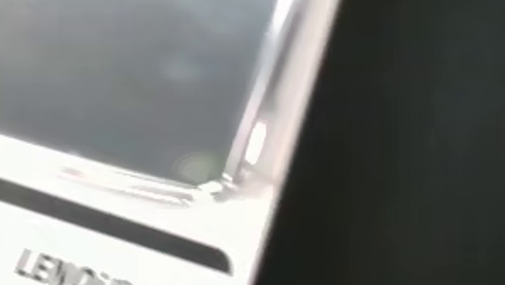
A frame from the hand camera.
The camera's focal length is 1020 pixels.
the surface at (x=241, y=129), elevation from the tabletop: 2.8 inches.
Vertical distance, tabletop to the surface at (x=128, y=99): 2.7 inches.
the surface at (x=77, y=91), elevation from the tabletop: 2.6 inches.
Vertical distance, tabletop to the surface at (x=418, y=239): 0.0 inches.
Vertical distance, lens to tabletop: 12.7 inches.
